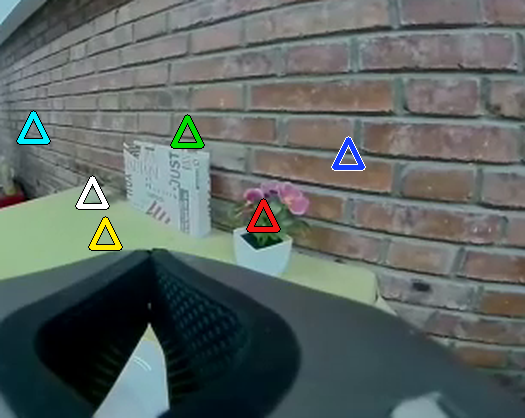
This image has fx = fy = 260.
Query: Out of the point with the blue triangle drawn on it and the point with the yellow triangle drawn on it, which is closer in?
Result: point with the blue triangle drawn on it
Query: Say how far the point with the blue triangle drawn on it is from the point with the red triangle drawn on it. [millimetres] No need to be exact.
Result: 164
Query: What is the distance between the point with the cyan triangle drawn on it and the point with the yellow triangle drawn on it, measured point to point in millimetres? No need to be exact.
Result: 914
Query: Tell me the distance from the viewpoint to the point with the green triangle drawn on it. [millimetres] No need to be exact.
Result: 515
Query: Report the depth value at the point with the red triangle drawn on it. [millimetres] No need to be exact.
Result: 389
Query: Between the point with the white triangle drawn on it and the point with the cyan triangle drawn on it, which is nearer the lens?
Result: point with the white triangle drawn on it
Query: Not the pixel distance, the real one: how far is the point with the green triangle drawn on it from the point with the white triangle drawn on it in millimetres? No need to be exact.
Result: 323
